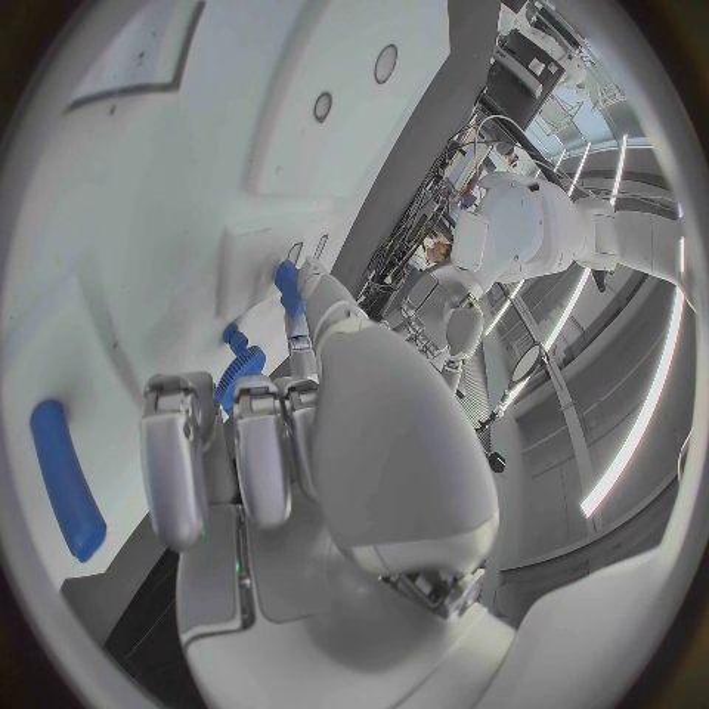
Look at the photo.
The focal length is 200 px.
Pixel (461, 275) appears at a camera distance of 0.224 meters.
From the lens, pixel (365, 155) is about 0.132 meters away.
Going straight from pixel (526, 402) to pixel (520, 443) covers 0.650 meters.
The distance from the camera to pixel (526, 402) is 2.557 meters.
